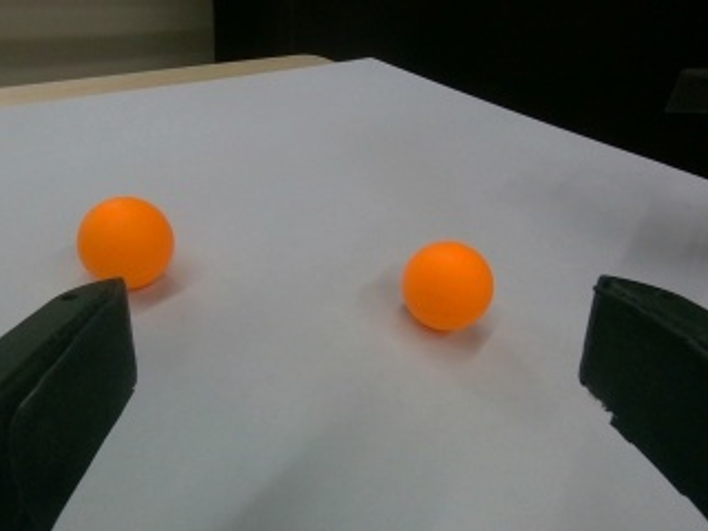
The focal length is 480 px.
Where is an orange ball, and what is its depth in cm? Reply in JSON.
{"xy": [127, 235], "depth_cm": 19.3}
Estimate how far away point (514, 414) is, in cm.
18.7
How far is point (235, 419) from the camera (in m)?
0.17
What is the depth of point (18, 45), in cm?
127.8
